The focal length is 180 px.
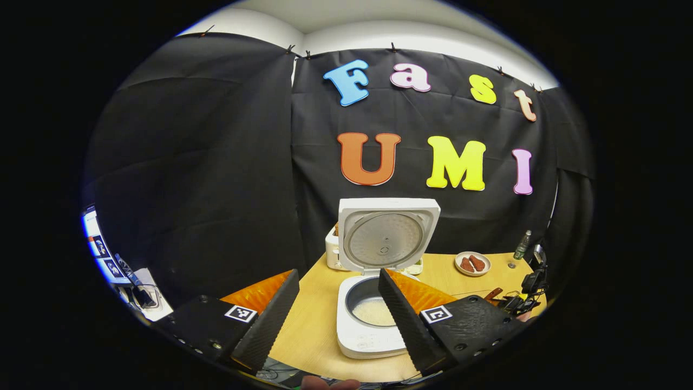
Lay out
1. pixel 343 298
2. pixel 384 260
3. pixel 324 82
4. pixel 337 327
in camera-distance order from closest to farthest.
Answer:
pixel 337 327, pixel 343 298, pixel 384 260, pixel 324 82

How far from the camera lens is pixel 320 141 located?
33.89 inches

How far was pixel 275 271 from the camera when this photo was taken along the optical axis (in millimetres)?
800

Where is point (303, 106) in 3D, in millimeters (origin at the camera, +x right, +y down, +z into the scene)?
(-242, -592, 830)

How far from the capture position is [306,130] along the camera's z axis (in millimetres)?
858

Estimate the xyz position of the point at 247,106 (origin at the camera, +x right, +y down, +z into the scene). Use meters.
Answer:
(-0.445, -0.467, 0.579)

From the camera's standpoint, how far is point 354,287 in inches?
14.39

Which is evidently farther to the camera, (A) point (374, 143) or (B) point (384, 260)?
(A) point (374, 143)

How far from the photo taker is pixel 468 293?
0.404 metres

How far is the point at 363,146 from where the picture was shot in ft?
2.740

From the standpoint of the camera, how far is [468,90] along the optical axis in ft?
1.965

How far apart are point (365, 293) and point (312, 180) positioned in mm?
688

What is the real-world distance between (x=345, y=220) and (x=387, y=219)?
0.295 ft

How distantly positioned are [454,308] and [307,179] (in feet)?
2.994

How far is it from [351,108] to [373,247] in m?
0.793

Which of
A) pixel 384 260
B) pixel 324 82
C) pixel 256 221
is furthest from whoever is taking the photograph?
pixel 324 82

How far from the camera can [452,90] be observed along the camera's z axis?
637 millimetres

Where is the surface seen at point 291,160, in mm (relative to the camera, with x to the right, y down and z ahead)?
(-303, -239, 905)

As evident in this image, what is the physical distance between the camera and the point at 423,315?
63 mm

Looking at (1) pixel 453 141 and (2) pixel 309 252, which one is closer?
(1) pixel 453 141

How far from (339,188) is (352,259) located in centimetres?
53.7

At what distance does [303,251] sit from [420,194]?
30.02 inches

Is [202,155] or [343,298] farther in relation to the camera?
[202,155]
